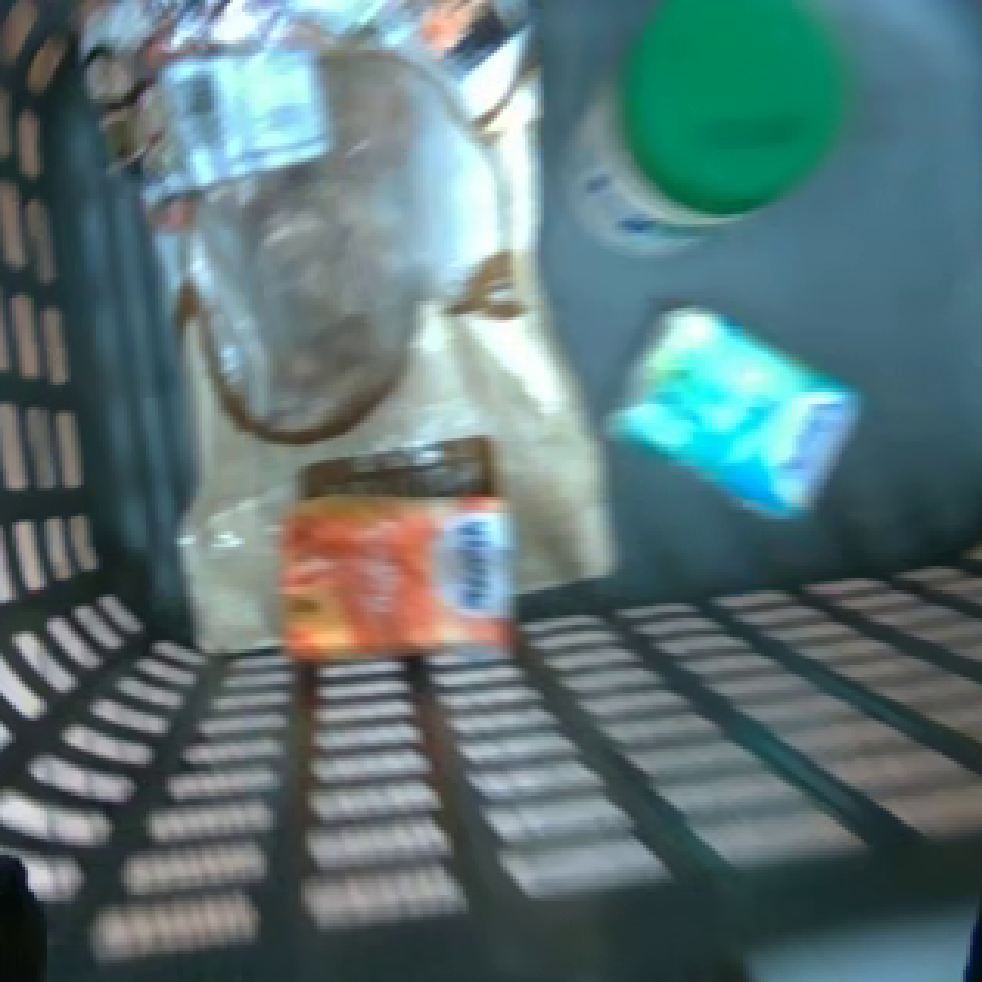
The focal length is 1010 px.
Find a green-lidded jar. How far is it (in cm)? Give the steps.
Location: (710, 128)
Edge pixels: (585, 127), (840, 127)
Apparent size = 840 − 585 = 255 px
Real size ≈ 7.7 cm
Depth = focal length × real size ÷ apparent size = 1010 × 7.7 ÷ 255 = 30.5 cm
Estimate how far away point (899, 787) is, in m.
0.233
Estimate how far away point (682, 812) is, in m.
0.228
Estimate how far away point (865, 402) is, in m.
0.395
